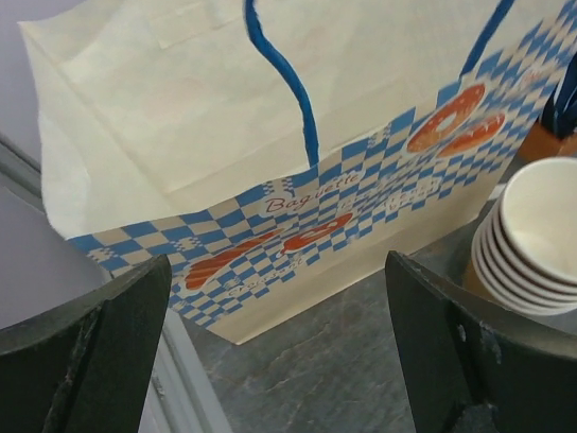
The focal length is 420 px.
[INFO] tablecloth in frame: nope
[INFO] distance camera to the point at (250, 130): 0.389 m
